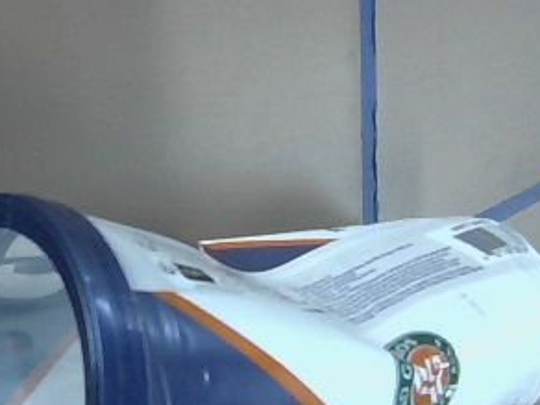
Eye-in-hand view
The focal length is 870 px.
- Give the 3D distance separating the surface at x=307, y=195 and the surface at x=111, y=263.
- 15.8 centimeters
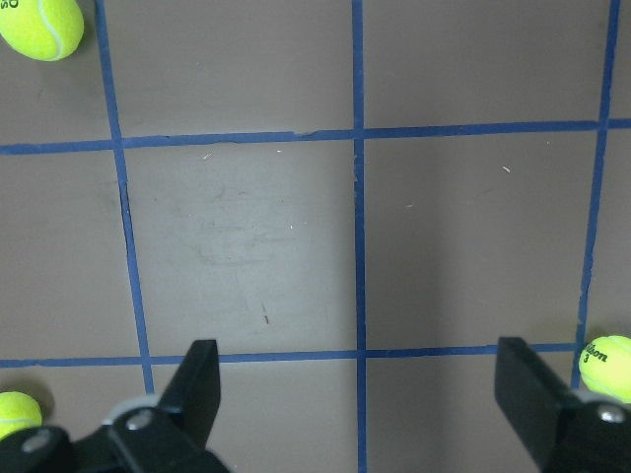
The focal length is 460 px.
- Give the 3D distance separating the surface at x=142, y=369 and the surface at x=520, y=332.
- 41.8 centimeters
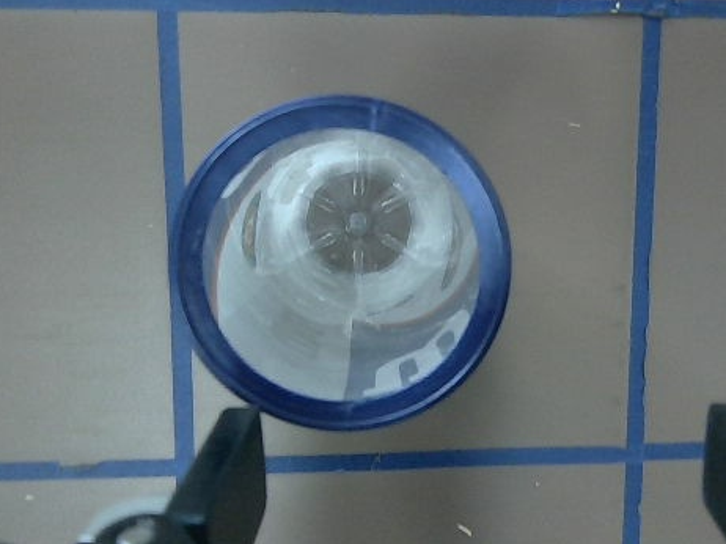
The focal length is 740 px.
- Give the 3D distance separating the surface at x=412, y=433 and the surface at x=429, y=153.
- 23.1 centimeters
